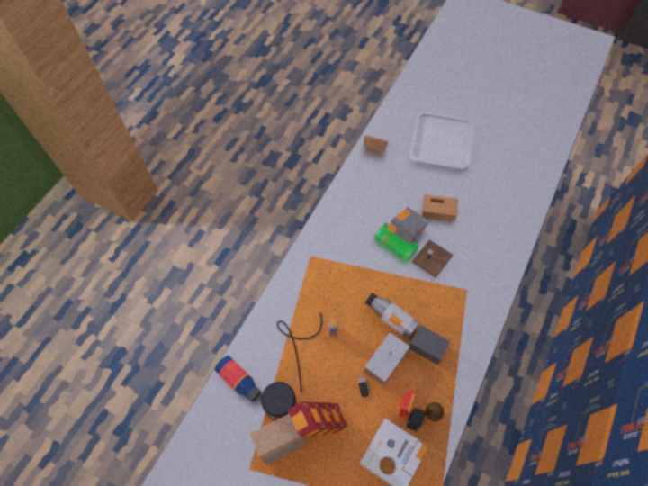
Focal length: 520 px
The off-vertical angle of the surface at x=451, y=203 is 90 degrees.
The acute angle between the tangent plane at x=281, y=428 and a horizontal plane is 0 degrees.
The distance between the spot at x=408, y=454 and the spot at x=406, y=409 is 9 cm.
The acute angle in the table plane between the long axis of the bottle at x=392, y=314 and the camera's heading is 50 degrees.
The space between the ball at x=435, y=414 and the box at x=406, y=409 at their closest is 3 cm.
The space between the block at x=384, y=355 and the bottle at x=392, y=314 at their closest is 2 cm.
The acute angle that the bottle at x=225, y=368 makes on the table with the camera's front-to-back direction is 47 degrees.
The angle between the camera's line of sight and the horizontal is 62 degrees.
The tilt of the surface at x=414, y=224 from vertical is 69 degrees.
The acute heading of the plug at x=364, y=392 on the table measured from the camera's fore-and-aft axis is 10 degrees.
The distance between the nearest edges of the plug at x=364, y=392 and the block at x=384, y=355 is 1 cm.
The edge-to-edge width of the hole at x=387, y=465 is 3 cm.
